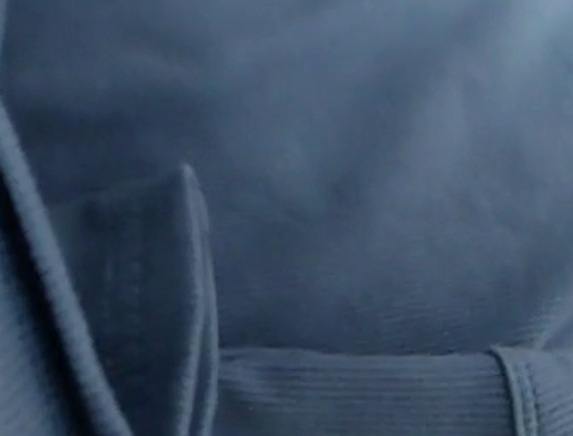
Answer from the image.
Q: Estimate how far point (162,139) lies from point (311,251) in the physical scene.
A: Approximately 3.6 cm.
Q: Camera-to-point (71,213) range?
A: 12.5 cm, roughly.
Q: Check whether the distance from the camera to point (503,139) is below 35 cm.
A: Yes
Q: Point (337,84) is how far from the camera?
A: It's 14.8 cm away.
